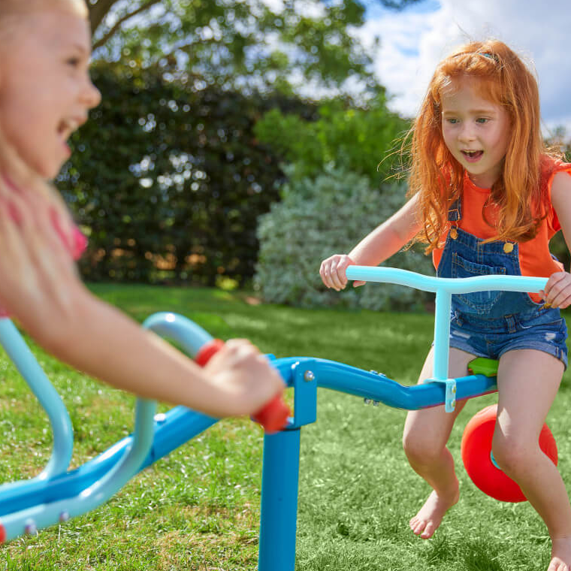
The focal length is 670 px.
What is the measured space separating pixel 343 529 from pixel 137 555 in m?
0.72

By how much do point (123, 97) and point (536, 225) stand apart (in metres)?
6.86

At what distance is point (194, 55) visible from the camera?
37.2ft

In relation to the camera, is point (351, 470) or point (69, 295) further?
point (351, 470)

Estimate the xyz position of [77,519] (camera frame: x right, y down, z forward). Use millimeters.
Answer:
(-709, 796, 2295)

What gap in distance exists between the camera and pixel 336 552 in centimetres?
220

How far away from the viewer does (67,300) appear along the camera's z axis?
0.77 meters

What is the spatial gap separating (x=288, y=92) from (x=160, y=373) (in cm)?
914

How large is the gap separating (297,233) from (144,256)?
218 cm

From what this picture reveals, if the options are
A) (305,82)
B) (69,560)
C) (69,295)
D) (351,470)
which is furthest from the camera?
(305,82)

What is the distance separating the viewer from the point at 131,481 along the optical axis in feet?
8.62

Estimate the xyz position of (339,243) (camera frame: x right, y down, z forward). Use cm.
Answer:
(59, -45, 730)

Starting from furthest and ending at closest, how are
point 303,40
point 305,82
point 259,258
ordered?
point 305,82 → point 303,40 → point 259,258

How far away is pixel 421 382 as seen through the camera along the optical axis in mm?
2154

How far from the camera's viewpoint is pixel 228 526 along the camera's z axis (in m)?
2.34

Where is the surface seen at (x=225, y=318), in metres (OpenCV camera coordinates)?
(-0.53, 0.28, 5.86)

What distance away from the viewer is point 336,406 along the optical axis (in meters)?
3.74

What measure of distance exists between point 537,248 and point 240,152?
6.49m

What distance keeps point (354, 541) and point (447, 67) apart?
1.62m

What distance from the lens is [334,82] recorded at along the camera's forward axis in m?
10.2

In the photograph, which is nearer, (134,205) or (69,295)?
(69,295)

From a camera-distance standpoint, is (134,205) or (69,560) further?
(134,205)

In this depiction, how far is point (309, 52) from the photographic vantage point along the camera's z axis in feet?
31.3
